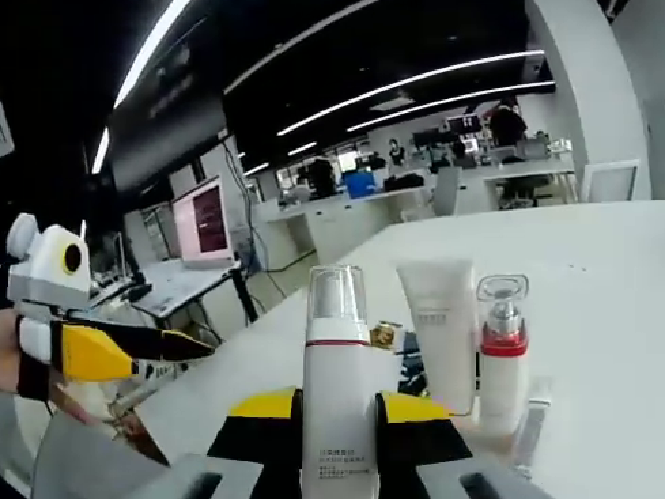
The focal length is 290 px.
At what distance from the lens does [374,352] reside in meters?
0.423

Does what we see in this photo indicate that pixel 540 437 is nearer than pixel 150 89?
Yes

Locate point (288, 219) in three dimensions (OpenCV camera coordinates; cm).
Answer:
(-61.5, -42.6, 403.3)

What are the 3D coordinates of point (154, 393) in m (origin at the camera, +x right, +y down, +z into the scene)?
(-0.371, 0.289, 0.454)

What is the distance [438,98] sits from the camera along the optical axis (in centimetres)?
506.6

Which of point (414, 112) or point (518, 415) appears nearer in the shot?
point (518, 415)

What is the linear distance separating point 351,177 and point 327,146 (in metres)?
2.834

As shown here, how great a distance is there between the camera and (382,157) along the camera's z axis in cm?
555.7

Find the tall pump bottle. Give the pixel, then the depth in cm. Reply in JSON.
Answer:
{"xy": [337, 401], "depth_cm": 9.6}

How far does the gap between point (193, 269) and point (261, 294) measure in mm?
2466

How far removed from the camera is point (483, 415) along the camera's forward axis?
7.74 inches

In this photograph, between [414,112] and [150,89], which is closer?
[150,89]

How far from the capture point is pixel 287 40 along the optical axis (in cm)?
255.0

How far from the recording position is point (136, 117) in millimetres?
668

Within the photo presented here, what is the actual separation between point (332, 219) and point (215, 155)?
9.379 ft

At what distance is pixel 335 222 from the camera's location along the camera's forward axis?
3.046 meters

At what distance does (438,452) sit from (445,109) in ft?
20.665

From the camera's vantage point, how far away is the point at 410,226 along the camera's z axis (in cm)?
115.4
